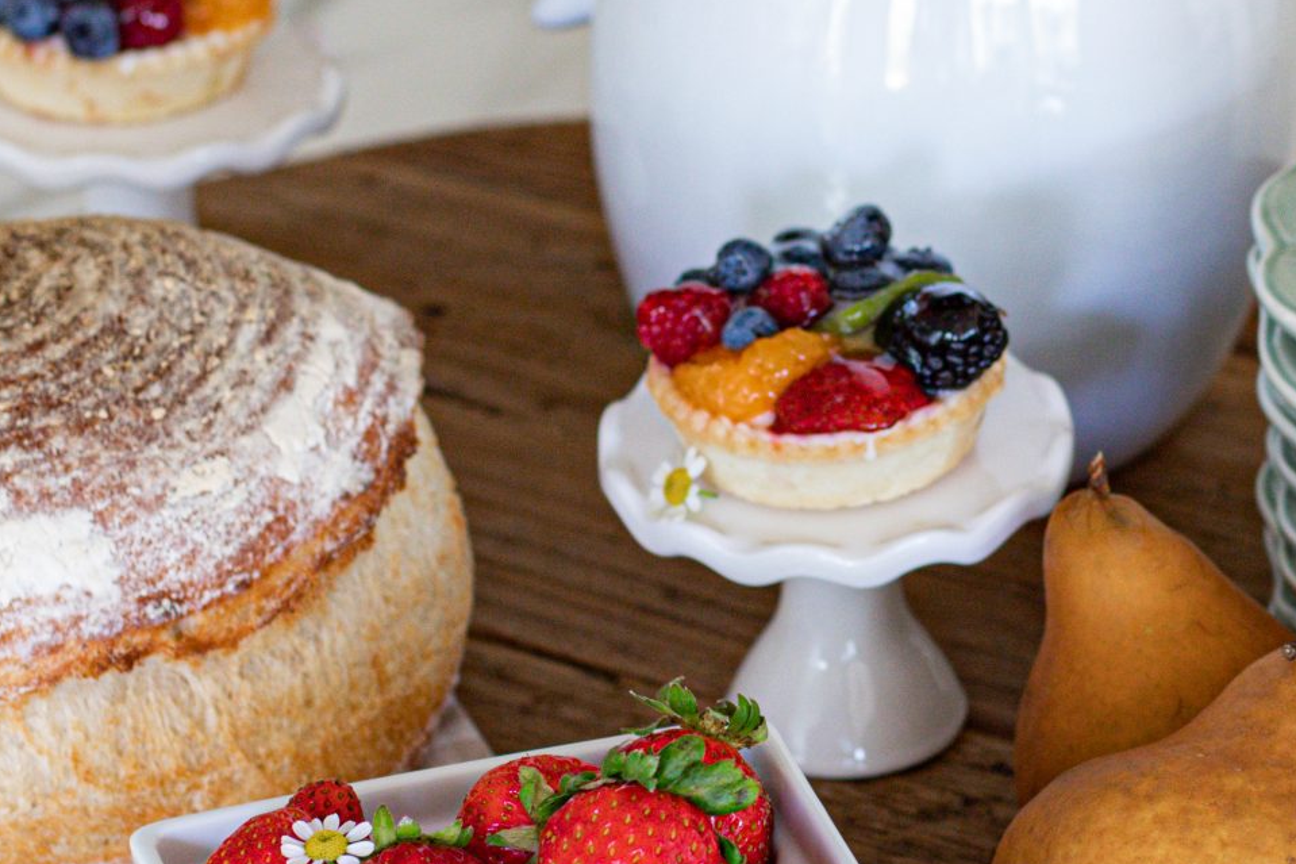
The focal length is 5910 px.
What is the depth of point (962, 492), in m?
1.265
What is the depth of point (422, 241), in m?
1.553
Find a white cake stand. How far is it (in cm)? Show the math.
Position in the image: (850, 572)
Endpoints: (646, 552), (1064, 490)
Apparent span = sqrt((1064 - 646)**2 + (552 - 490)**2) = 423 px
True span ~ 9.2 cm
Distance = focal length * true span / apparent span = 5910 * 9.2 / 423 = 128.5 cm
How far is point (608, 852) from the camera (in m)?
1.139
